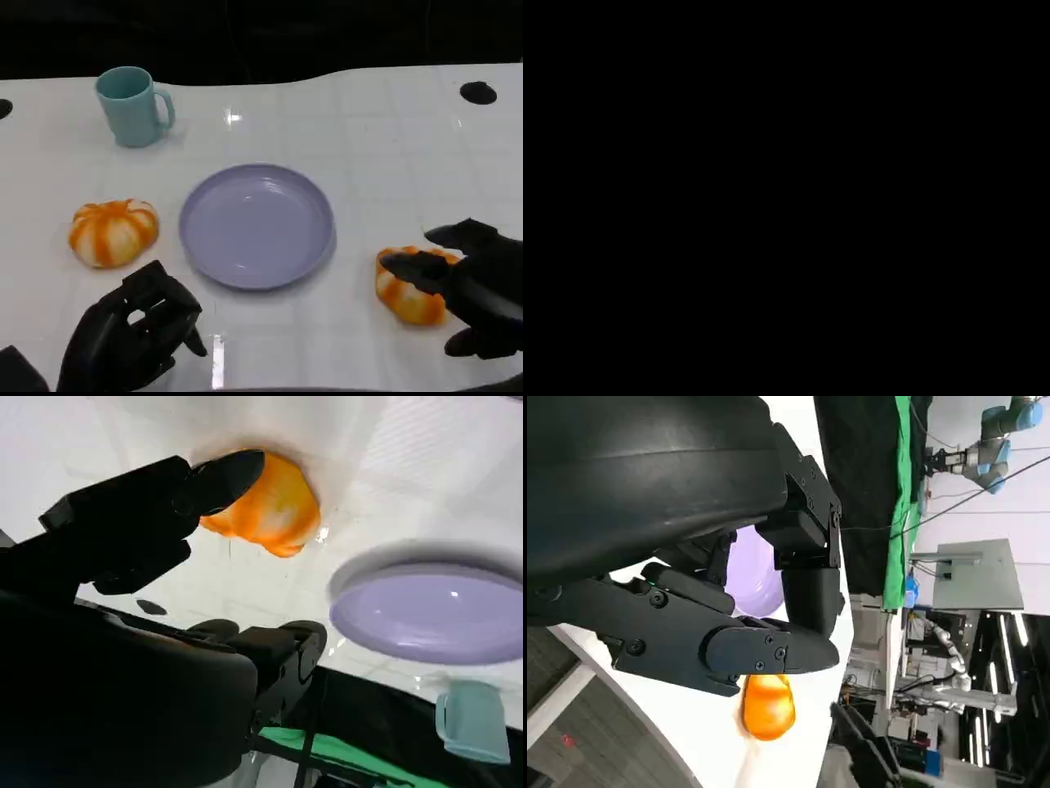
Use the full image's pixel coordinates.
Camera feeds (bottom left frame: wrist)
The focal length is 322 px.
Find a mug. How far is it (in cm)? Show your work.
Location: (474, 723)
Edges: (472, 680), (472, 759)
Size in the image = 759 - 680 = 79 px
Real size ≈ 10.8 cm
Distance = focal length · real size / size in the image = 322 · 10.8 / 79 = 44.0 cm
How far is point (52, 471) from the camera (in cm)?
30.0
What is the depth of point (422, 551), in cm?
26.0
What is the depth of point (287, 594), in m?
0.379
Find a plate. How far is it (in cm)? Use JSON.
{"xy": [433, 613], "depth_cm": 33.3}
